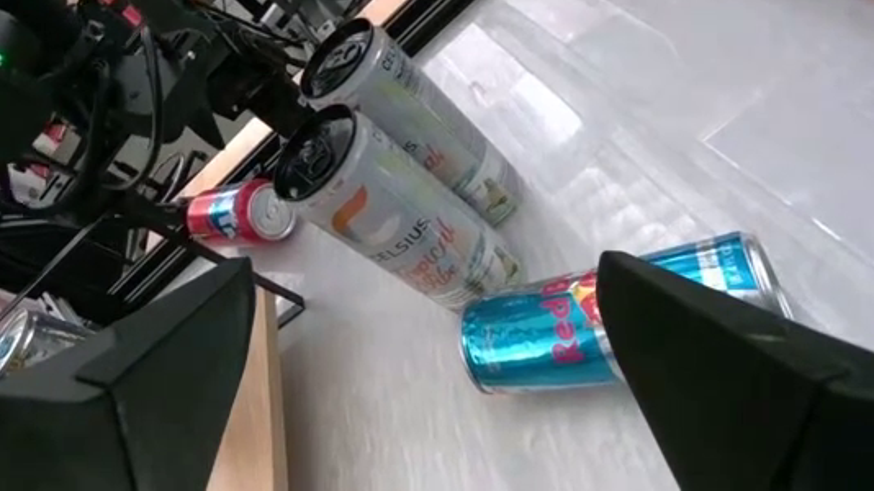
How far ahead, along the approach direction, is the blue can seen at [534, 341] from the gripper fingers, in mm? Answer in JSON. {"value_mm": 107}
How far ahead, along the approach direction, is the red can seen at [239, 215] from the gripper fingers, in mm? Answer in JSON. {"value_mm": 361}
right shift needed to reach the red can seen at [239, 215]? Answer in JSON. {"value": false}
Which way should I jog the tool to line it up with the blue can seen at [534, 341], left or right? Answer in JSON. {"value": "right"}
